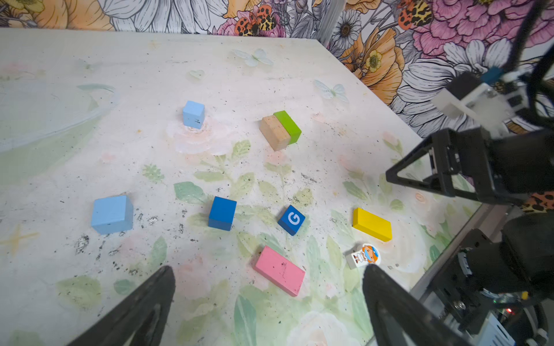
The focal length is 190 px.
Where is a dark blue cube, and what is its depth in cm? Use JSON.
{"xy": [291, 220], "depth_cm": 28.6}
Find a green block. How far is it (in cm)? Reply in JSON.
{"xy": [287, 123], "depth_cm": 38.2}
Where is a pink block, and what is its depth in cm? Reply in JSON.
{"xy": [278, 269], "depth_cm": 24.4}
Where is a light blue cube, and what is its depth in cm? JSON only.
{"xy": [112, 213], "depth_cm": 21.6}
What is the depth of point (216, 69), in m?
0.474
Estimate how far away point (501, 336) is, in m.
0.286
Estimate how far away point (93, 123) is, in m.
0.305
